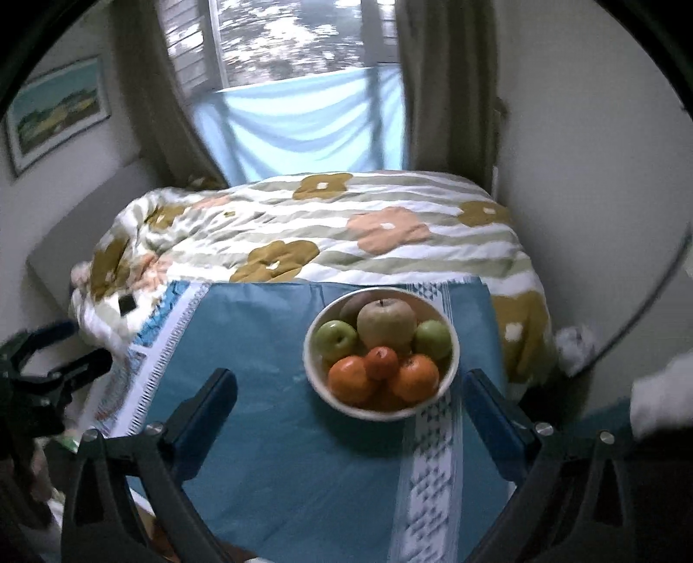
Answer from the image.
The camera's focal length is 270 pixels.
Give the depth of the spot at pixel column 160, row 143 relative to the camera.
(a) 47.7 in
(b) 27.3 in
Answer: a
Given the spot at pixel column 128, row 259 and the spot at pixel column 393, row 333, return the one farther from the camera.
(a) the spot at pixel column 128, row 259
(b) the spot at pixel column 393, row 333
Answer: a
How far off is the spot at pixel column 238, row 305 from the spot at pixel column 393, row 333?
(a) 21.3 in
(b) 11.6 in
(c) 6.3 in
(d) 3.4 in
Answer: b
What depth does the camera see the spot at pixel column 441, row 76 at?
(a) 35.4 in
(b) 63.8 in
(c) 19.6 in
(d) 10.9 in
Answer: a
Does the spot at pixel column 332, row 70 lie farther from the camera than the spot at pixel column 238, row 305?
(a) No
(b) Yes
Answer: b
Give me the range from the camera to the spot at pixel column 397, row 433.
(a) 11.1 in
(b) 5.6 in
Answer: a
